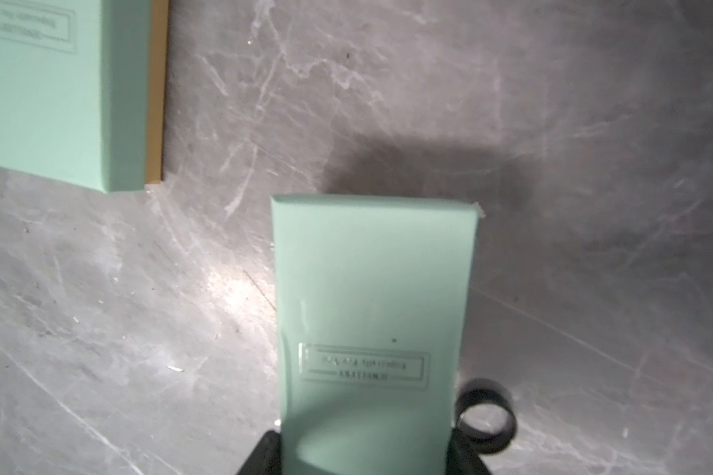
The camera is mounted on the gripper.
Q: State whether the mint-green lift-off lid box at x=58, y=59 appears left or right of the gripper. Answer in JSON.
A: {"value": "left"}
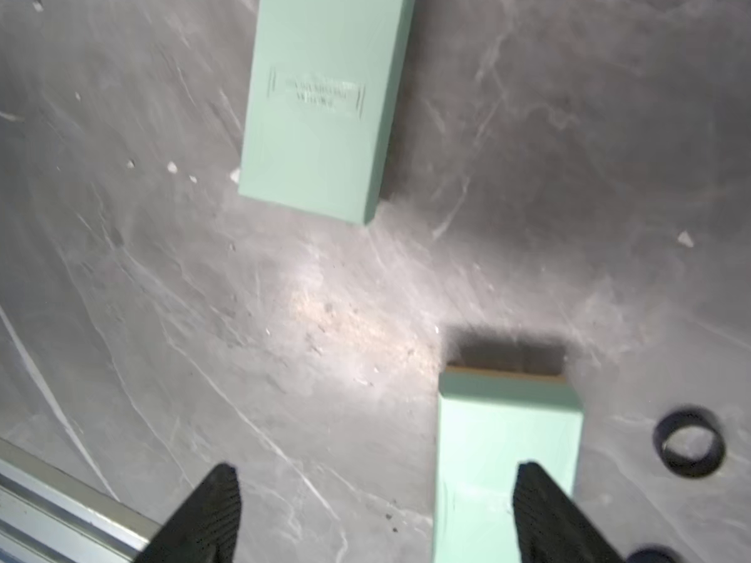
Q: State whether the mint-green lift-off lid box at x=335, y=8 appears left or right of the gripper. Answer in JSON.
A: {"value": "left"}
